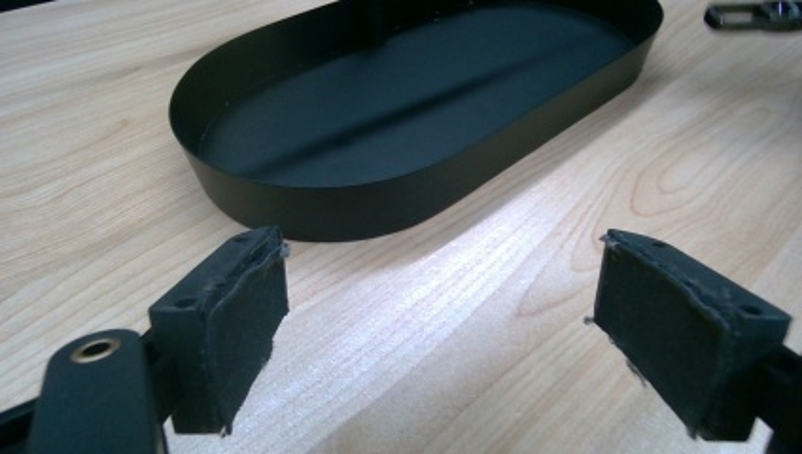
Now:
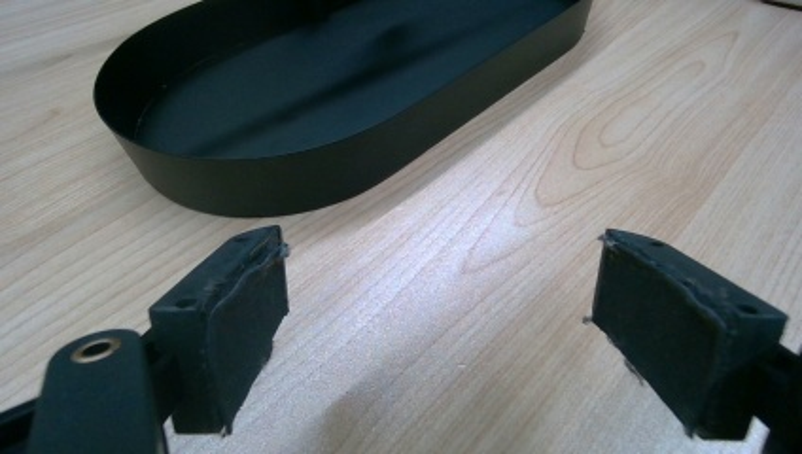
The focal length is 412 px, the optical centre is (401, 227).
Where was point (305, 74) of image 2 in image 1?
[362, 99]
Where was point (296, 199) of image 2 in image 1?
[354, 227]
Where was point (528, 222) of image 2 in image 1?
[585, 267]
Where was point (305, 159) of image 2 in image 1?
[369, 191]
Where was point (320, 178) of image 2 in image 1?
[380, 209]
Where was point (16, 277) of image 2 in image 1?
[86, 283]
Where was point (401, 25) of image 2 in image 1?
[457, 54]
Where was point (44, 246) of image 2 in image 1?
[112, 255]
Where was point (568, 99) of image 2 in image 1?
[625, 140]
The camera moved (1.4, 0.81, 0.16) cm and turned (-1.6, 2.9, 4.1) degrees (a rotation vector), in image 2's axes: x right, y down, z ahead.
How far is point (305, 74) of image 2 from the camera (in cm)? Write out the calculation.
In image 1: (362, 99)
Lens distortion: small
With the camera's turn undone = (362, 99) rotated by (1.6, -2.9, -4.1) degrees = (331, 89)
Disparity in x = 331 - 305 = 26 px
Pixels from centre = 331 - 401 = -70 px
Depth = (focal length * move right - pixels from centre * move ahead) / disparity = (412 * 1.4 - (-70) * 0.16) / 26 = (576.8 - (-11.2)) / 26 = 588 / 26 = 22.6 cm
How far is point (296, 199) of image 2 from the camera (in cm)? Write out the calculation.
In image 1: (354, 227)
Lens distortion: small
With the camera's turn undone = (354, 227) rotated by (1.6, -2.9, -4.1) degrees = (332, 220)
Disparity in x = 332 - 296 = 36 px
Pixels from centre = 332 - 401 = -69 px
Depth = (focal length * move right - pixels from centre * move ahead) / disparity = (412 * 1.4 - (-69) * 0.16) / 36 = (576.8 - (-11.04)) / 36 = 587.84 / 36 = 16.3 cm
